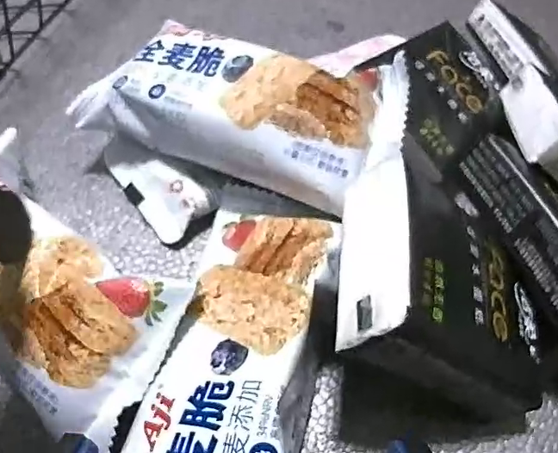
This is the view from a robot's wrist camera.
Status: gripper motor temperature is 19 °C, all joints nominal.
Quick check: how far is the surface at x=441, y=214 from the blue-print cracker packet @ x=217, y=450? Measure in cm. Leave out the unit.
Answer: 7.0
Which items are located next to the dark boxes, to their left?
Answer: The white cracker packets are next to the dark boxes, to their left.
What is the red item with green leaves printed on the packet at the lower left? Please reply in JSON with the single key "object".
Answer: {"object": "strawberry"}
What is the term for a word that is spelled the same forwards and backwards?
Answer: A palindrome
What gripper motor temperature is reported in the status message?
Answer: 19 °C
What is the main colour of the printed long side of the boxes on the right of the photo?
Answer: Black
